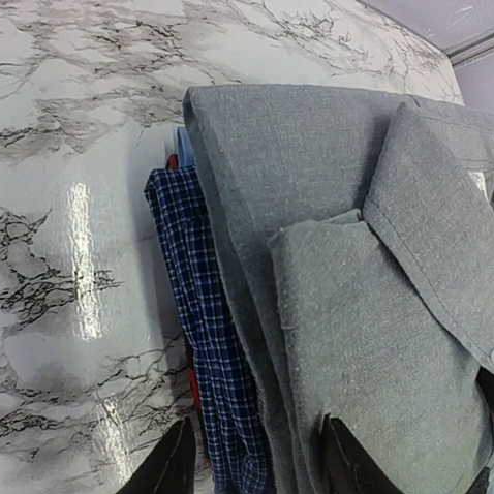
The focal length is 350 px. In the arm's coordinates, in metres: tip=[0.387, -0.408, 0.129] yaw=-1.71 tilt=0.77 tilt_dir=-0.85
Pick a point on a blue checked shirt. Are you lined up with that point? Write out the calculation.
Blue checked shirt: at (240, 455)
Going straight down, the gripper lands at: (153, 369)
Error right in the picture ≈ 0.024 m
Error up in the picture ≈ -0.036 m
Picture right, in the arm's axes = (cos(yaw), sin(yaw)) = (cos(-1.71), sin(-1.71)) = (-0.139, -0.990)
Picture up, in the arm's axes = (-sin(yaw), cos(yaw)) = (0.990, -0.139)
Move = error right × picture right + error up × picture up = 0.024 × (-0.139, -0.990) + (-0.036) × (0.990, -0.139) = (-0.039, -0.019) m
Goal = tip + move = (0.387, -0.408) + (-0.039, -0.019) = (0.348, -0.427) m
Length of the move = √((-0.039)² + (-0.019)²) = 0.043 m
Lined up (within 0.02 m)? 0.043 ≥ 0.02, so no
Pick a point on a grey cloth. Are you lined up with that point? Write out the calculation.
Grey cloth: at (287, 154)
Going straight down, the gripper lands at: (153, 369)
Error right in the picture ≈ 0.019 m
Error up in the picture ≈ 0.090 m
Picture right, in the arm's axes = (cos(yaw), sin(yaw)) = (cos(-1.71), sin(-1.71)) = (-0.139, -0.990)
Picture up, in the arm's axes = (-sin(yaw), cos(yaw)) = (0.990, -0.139)
Move = error right × picture right + error up × picture up = 0.019 × (-0.139, -0.990) + 0.090 × (0.990, -0.139) = (0.086, -0.031) m
Goal = tip + move = (0.387, -0.408) + (0.086, -0.031) = (0.473, -0.439) m
Length of the move = √(0.086² + (-0.031)²) = 0.091 m
Lined up (within 0.02 m)? 0.091 ≥ 0.02, so no
